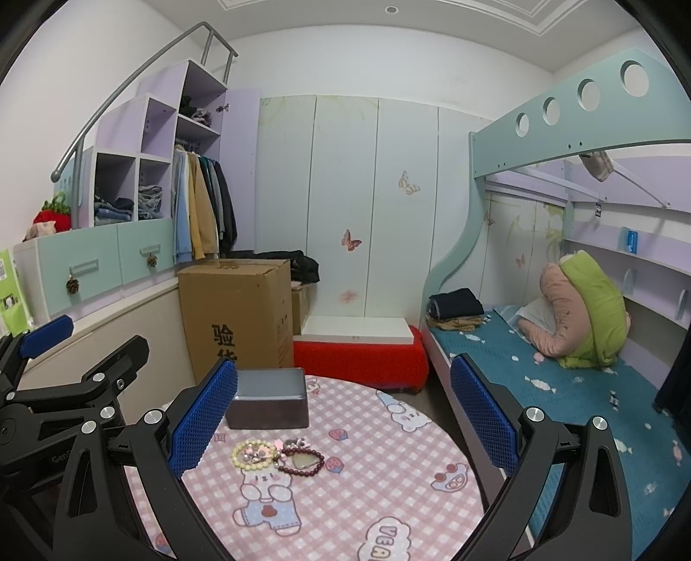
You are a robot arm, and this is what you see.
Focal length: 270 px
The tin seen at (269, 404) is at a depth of 385 mm.
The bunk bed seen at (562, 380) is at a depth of 873 mm.
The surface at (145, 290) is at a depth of 936 mm.
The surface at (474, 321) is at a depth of 1458 mm.
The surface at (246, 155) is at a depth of 1478 mm.
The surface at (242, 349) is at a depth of 1078 mm.
